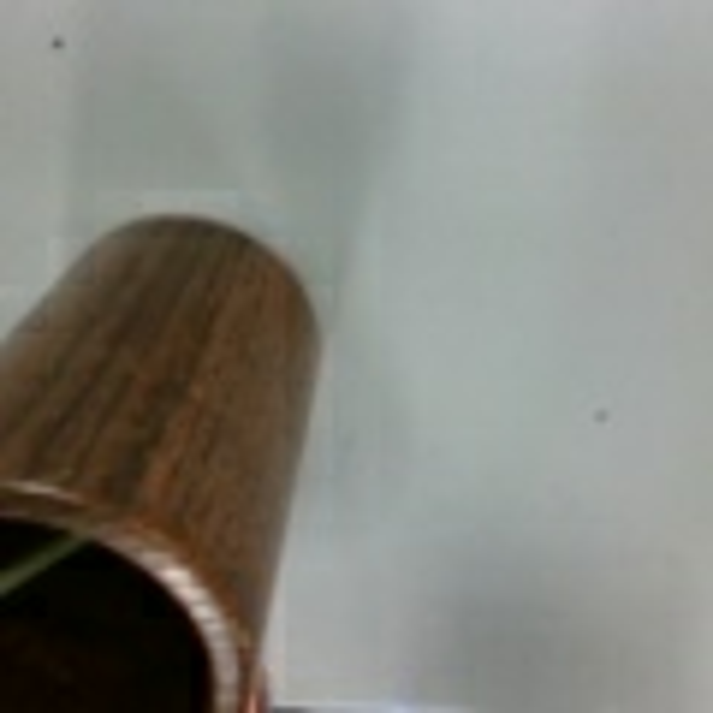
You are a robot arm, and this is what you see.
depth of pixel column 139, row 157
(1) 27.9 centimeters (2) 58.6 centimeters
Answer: 1
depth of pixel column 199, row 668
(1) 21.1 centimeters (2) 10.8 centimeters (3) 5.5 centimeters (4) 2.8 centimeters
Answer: 1
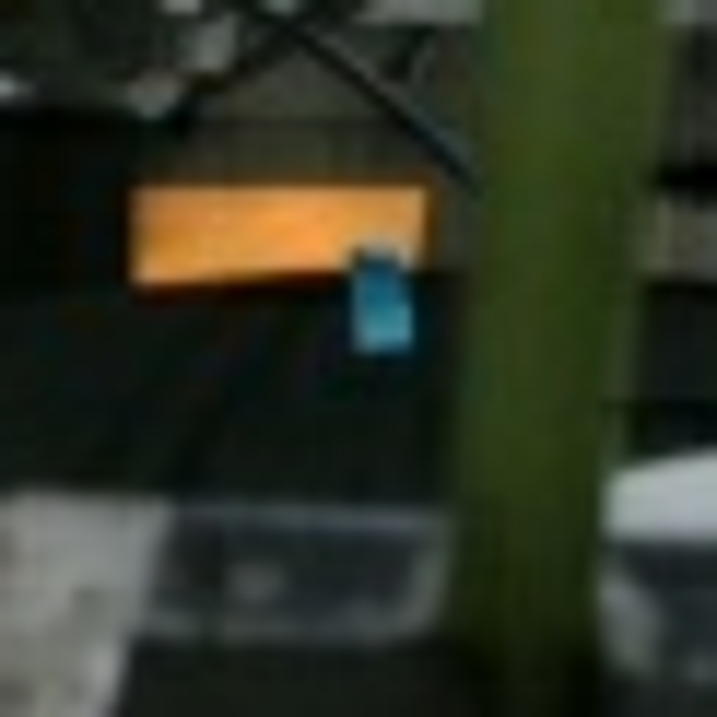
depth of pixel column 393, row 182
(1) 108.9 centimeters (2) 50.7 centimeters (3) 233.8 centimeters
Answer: 3
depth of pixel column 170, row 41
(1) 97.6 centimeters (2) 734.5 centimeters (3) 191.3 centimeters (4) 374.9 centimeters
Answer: 3
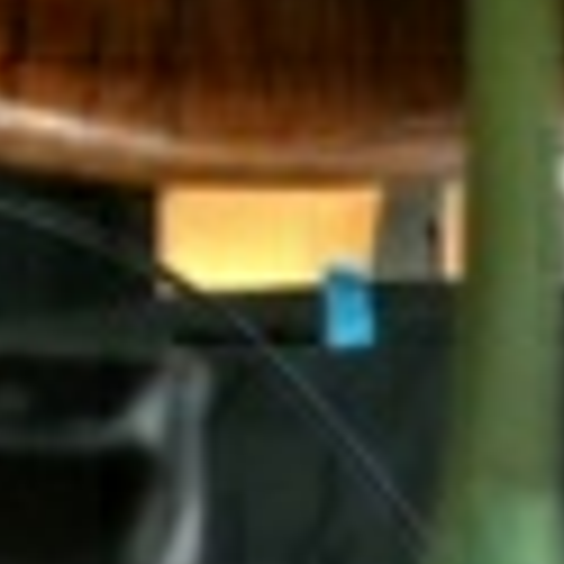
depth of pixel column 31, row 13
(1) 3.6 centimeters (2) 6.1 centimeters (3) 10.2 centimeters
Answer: 3
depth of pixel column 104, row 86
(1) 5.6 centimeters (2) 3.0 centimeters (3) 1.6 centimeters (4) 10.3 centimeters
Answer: 4
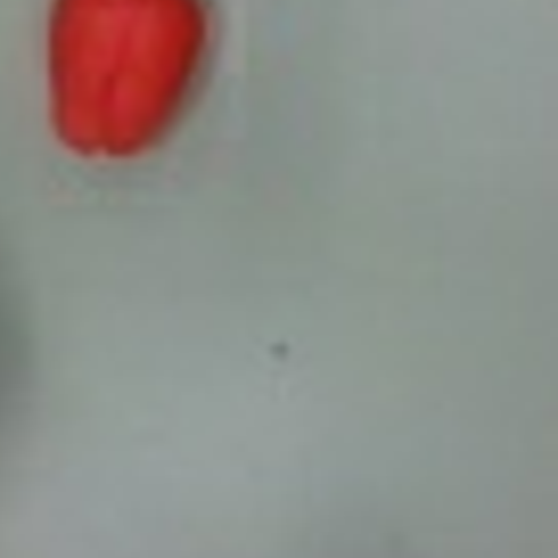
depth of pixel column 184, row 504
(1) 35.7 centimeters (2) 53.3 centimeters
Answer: 1
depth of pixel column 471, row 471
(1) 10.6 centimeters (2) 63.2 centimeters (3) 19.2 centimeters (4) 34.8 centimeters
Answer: 4
